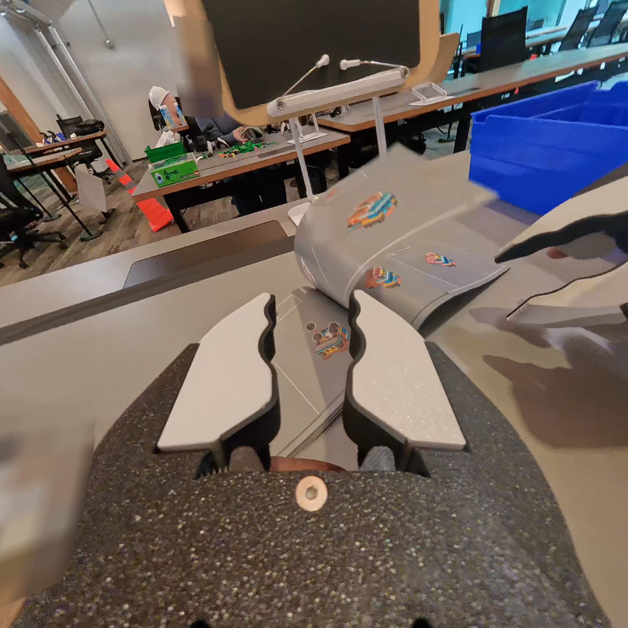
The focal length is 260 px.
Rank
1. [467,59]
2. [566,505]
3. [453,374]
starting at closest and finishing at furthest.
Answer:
[453,374], [566,505], [467,59]

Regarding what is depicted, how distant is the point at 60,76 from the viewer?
4.673 metres

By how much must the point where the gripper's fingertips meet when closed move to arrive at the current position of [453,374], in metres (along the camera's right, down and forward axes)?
(0.043, 0.028, -0.064)

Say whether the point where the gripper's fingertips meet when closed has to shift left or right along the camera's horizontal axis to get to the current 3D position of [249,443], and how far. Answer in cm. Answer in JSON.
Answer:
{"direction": "left", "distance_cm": 1.7}

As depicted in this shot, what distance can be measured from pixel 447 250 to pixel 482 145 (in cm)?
19.7

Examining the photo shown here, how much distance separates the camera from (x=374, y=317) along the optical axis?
0.348 feet

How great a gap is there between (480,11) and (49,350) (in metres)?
8.096

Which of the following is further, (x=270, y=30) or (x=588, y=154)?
(x=270, y=30)

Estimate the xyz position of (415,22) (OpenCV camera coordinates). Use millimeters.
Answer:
(142, -410, 371)

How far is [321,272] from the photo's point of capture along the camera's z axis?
234 millimetres

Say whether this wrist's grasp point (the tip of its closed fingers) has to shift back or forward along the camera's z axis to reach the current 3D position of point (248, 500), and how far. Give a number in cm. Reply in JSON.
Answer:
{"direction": "back", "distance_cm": 9.5}

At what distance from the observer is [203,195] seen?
1.547 metres

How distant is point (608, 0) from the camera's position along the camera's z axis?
4017mm

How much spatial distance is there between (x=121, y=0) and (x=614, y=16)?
299.33 inches

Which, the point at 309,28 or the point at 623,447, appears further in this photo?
the point at 309,28

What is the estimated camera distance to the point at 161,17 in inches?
184.38

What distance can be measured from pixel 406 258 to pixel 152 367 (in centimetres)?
29.1

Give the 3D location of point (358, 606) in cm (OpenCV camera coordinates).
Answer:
(0.6, 4.2, 3.8)

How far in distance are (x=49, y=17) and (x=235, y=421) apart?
802.5 cm

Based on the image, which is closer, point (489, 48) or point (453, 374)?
point (453, 374)

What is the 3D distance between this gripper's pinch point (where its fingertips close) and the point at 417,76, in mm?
467

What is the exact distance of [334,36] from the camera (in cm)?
35.2

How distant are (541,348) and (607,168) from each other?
8.30 inches

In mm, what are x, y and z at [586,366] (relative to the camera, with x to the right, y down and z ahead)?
(199, 38, 192)

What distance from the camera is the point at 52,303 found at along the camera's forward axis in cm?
38.8

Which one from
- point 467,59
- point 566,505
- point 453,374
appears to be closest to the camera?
point 453,374

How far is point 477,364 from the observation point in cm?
20.8
